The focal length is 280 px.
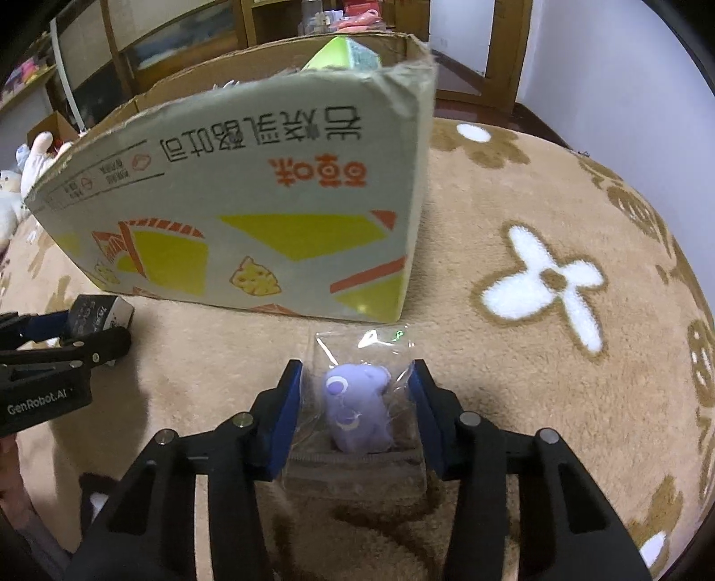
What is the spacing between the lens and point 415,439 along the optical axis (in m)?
0.10

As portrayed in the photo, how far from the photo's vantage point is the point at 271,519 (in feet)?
0.28

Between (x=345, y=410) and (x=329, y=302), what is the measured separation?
0.151ft

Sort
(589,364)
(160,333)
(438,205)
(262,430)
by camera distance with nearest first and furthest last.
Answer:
(262,430), (589,364), (160,333), (438,205)

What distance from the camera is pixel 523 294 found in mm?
132

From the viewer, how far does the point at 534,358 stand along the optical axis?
11.4 centimetres

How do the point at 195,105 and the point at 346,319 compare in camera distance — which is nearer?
the point at 195,105

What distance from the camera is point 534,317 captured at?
125 millimetres

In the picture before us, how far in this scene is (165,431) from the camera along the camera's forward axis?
0.06 m

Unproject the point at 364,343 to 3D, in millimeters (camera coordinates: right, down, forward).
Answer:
(4, 22, 129)

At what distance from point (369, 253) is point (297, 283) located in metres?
0.04

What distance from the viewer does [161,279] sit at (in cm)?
12.1

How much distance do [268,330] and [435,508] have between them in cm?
11.5

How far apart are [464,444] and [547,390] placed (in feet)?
0.23

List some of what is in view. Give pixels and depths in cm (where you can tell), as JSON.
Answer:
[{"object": "clear plastic bag", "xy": [358, 402]}, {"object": "tan flower-patterned blanket", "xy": [559, 358], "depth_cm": 11.1}]

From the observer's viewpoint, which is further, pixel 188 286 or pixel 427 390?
pixel 188 286

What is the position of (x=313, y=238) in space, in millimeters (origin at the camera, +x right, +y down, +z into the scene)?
(-14, -18, 85)

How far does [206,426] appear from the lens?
4.25 inches
